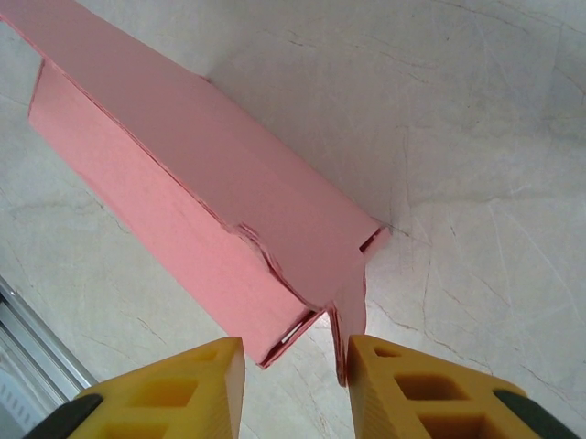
Q1. Let me know the depth of pixel [117, 268]. Roughly is fine. Don't use digits.
A1. twelve inches

Q2. Let me know the depth of pixel [514, 137]. Roughly is fine. Don't use digits.
A2. seven inches

Q3. Let me know the depth of pixel [380, 135]. Roughly is fine. Don't use digits.
A3. eight inches

Q4. Let me know the depth of pixel [469, 49]. Roughly is fine. Don't use digits.
A4. seven inches

Q5. Let me know the depth of pixel [365, 131]. Roughly is fine. Don't use digits.
A5. eight inches

Q6. Let me know the depth of pixel [92, 239]. Roughly is fine. Don't use digits.
A6. twelve inches

Q7. What's the camera depth reading for pixel [16, 390]? Roughly is fine. Don't use digits.
A7. fifteen inches

